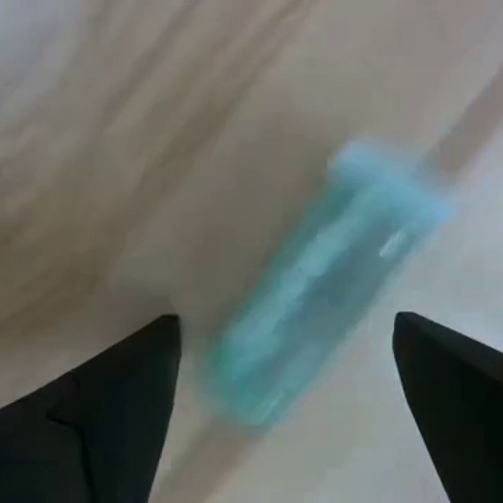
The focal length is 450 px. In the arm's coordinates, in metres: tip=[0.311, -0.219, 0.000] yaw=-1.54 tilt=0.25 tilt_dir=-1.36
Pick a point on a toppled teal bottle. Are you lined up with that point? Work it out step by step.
Toppled teal bottle: pixel (379, 210)
Where the gripper would land: (278, 326)
Offset right in the image ≈ 0.024 m
Offset up in the image ≈ 0.028 m
Image right, in the arm's axes = (cos(yaw), sin(yaw)) = (cos(-1.54), sin(-1.54)) = (0.031, -1.000)
Image up, in the arm's axes = (-sin(yaw), cos(yaw)) = (1.000, 0.031)
Move = offset right · image right + offset up · image up = 0.024 · (0.031, -1.000) + 0.028 · (1.000, 0.031) = (0.029, -0.023) m
Goal = tip + move = (0.311, -0.219) + (0.029, -0.023) = (0.340, -0.242) m
Distance to move = √(0.029² + (-0.023)²) = 0.037 m
Lined up (within 0.02 m)? 0.037 ≥ 0.02, so no
